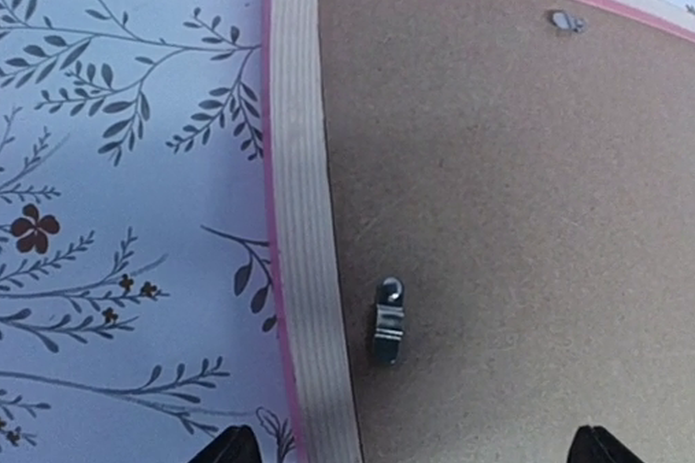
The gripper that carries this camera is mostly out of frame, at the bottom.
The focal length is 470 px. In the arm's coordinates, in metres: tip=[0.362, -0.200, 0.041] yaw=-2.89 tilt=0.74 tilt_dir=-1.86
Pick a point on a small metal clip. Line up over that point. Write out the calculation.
Small metal clip: at (388, 333)
Spot straight below the gripper: (361, 416)
Offset right in the image ≈ 0.007 m
Offset up in the image ≈ 0.025 m
Image right, in the arm's axes = (cos(yaw), sin(yaw)) = (cos(-2.89), sin(-2.89)) = (-0.969, -0.249)
Image up, in the arm's axes = (-sin(yaw), cos(yaw)) = (0.249, -0.969)
Move = offset right × image right + offset up × image up = 0.007 × (-0.969, -0.249) + 0.025 × (0.249, -0.969) = (-0.001, -0.026) m
Goal = tip + move = (0.362, -0.200) + (-0.001, -0.026) = (0.361, -0.226) m
Length of the move = √((-0.001)² + (-0.026)²) = 0.026 m
Lined up to begin with (within 0.02 m)? 0.026 ≥ 0.02, so no
